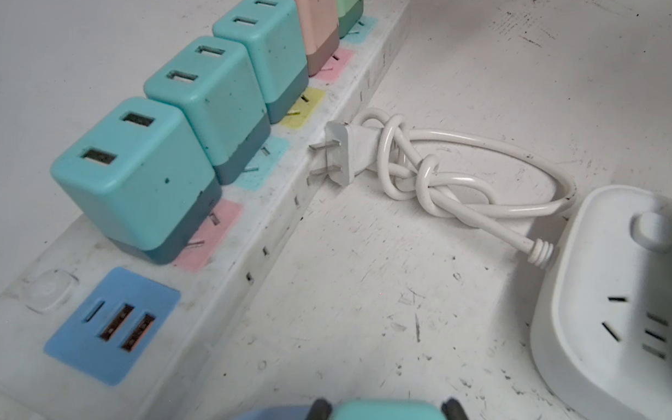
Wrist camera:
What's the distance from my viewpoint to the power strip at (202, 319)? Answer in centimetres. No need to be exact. It's 14 centimetres away.
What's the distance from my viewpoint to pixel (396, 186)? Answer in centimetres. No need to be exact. It's 20 centimetres away.
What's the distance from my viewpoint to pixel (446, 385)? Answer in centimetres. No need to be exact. It's 15 centimetres away.
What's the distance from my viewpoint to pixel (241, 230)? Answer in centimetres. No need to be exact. It's 16 centimetres away.
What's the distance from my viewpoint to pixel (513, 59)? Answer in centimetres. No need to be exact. It's 27 centimetres away.
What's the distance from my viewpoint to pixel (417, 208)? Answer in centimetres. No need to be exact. It's 20 centimetres away.
